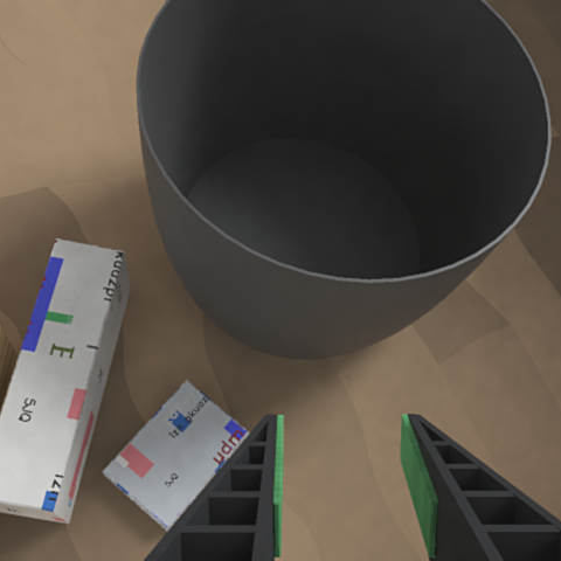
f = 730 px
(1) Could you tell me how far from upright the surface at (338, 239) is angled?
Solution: 90 degrees
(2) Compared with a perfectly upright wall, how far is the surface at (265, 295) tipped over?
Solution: 1 degree
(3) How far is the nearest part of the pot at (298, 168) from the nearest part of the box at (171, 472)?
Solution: 3.0cm
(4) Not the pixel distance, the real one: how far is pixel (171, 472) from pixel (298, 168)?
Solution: 18.4cm
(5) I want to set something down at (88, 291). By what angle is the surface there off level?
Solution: 0 degrees
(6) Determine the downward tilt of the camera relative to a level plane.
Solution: 65 degrees
